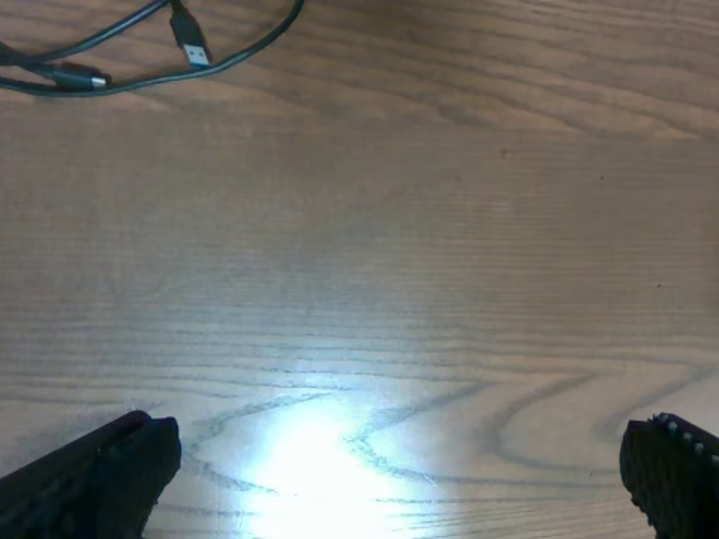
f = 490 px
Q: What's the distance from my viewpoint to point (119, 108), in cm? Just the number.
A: 30.0
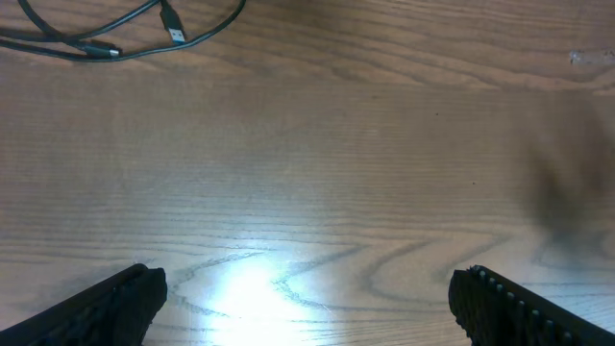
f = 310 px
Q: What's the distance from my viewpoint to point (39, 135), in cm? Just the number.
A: 27.6
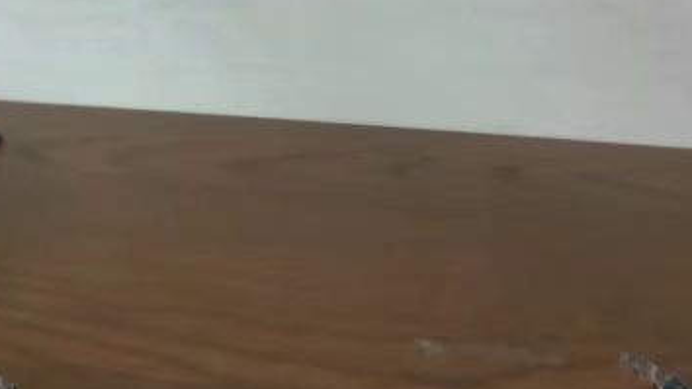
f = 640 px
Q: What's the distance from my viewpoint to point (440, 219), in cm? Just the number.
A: 47.6
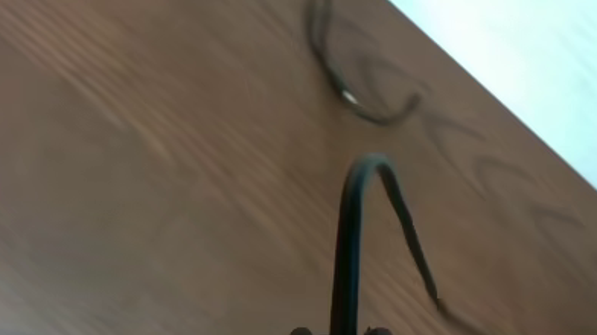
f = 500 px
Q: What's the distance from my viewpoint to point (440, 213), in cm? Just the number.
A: 60.4
